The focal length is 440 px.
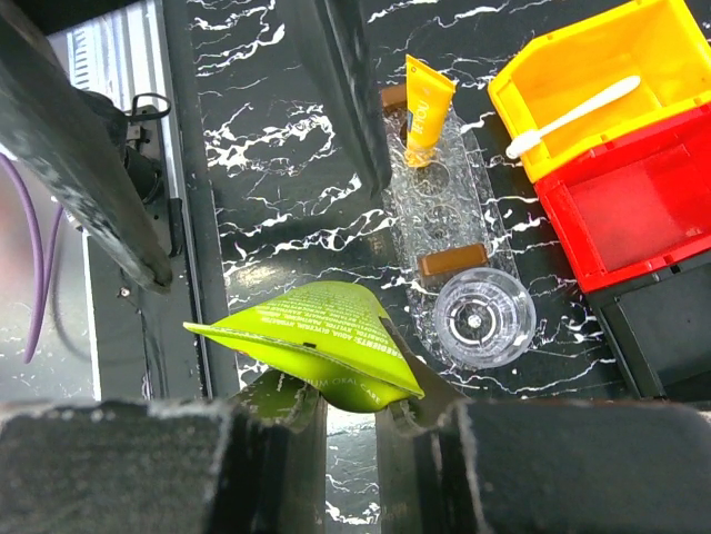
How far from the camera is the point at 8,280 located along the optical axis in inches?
21.03

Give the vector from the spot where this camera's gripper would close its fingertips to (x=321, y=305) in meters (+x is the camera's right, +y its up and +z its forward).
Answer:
(-0.007, 0.012, -0.052)

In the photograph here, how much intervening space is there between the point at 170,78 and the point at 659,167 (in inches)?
23.08

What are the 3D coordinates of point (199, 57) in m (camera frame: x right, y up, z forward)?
(-0.207, 0.276, 0.555)

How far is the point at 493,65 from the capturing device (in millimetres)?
501

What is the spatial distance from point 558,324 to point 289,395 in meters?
0.424

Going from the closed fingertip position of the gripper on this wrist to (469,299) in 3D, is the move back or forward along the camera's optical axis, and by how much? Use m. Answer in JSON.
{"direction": "forward", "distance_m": 0.303}

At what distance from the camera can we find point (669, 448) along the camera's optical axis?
3.2 centimetres

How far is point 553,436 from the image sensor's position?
3.3 centimetres

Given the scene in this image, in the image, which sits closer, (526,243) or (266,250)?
(526,243)

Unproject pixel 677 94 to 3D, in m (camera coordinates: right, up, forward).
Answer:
(0.330, 0.185, 0.447)

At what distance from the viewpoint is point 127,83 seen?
558 mm

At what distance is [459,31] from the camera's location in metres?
0.514

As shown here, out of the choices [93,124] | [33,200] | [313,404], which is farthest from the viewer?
[33,200]

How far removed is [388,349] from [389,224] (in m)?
0.401

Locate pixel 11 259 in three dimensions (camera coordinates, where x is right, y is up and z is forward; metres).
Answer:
(-0.436, 0.015, 0.539)

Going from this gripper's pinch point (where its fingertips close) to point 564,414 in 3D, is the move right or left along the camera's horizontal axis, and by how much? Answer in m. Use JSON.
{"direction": "right", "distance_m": 0.018}

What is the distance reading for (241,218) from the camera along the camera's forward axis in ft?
1.673

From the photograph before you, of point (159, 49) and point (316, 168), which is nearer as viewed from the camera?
point (316, 168)

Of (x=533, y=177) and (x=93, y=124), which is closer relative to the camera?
(x=93, y=124)

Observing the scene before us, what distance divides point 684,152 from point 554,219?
16.8 cm

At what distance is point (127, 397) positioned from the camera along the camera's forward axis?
0.487 m

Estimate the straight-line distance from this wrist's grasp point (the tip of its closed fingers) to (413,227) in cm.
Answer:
27.1

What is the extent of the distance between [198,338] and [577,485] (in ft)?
1.667

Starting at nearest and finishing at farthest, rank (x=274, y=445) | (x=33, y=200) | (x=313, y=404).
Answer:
(x=274, y=445), (x=313, y=404), (x=33, y=200)

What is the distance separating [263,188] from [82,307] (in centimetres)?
26.0

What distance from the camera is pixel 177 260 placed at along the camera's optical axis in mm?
508
